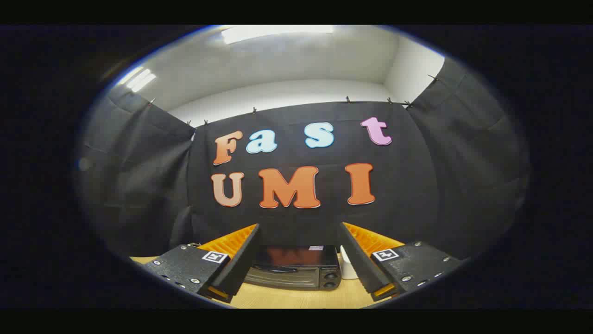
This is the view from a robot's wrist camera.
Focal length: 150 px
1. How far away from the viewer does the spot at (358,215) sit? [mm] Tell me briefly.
About 824 millimetres.
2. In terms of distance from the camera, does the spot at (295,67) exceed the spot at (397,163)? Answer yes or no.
yes
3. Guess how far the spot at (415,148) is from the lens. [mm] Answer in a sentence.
It's roughly 894 millimetres from the lens.
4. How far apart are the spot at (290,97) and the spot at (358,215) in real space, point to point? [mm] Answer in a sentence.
They're about 2189 millimetres apart.
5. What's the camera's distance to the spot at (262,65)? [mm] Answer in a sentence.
I'd say 1815 millimetres.
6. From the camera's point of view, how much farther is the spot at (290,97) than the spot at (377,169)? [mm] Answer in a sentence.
I'd say 1265 millimetres.
